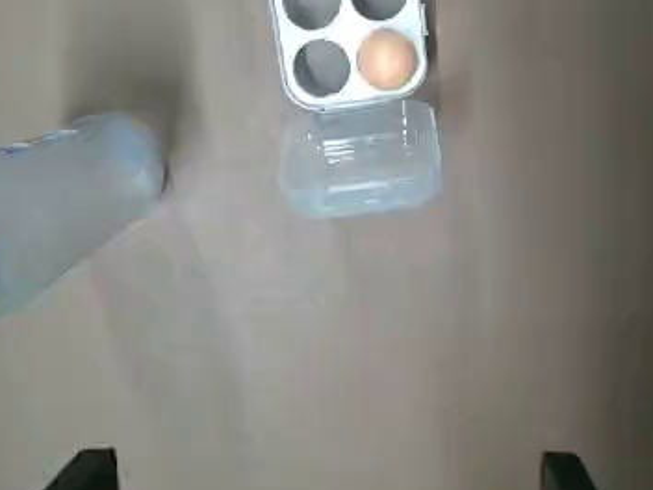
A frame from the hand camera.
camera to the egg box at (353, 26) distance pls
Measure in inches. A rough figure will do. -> 19
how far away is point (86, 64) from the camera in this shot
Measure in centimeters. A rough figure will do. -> 55
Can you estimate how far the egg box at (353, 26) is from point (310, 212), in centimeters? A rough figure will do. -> 14
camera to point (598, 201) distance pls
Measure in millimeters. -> 542
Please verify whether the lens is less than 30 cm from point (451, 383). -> Nope
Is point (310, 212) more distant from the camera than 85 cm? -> Nope
